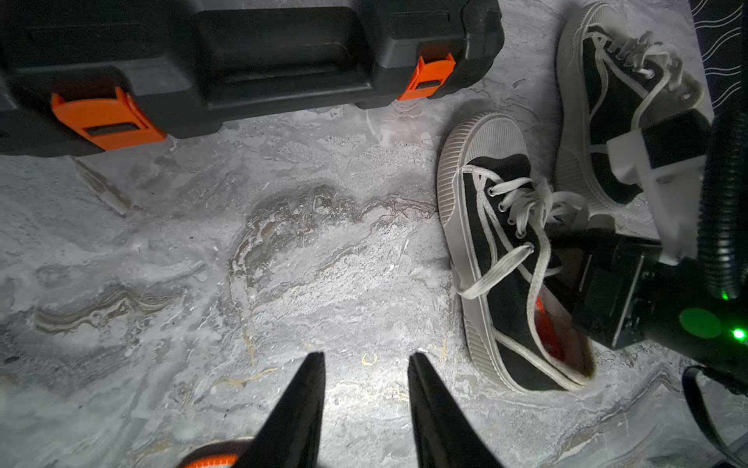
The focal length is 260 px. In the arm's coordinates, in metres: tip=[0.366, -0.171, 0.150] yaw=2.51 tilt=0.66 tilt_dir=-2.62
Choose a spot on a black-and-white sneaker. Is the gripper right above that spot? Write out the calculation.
Black-and-white sneaker: pixel (627, 85)
Going straight down, the gripper lands at: (320, 305)
Offset right in the picture: about 0.291 m
Offset up in the picture: about 0.195 m
Picture right, in the arm's axes = (cos(yaw), sin(yaw)) = (cos(2.51), sin(2.51)) = (-0.807, 0.590)
Picture up, in the arm's axes = (-sin(yaw), cos(yaw)) = (-0.590, -0.807)
Move = offset right * picture right + offset up * picture up = 0.291 * (-0.807, 0.590) + 0.195 * (-0.590, -0.807) = (-0.350, 0.014) m
Goal = tip + move = (0.366, -0.171) + (-0.350, 0.014) = (0.016, -0.157) m
Length of the move = sqrt((-0.350)^2 + 0.014^2) = 0.350 m
Lined up (within 0.02 m)? 0.350 >= 0.02, so no
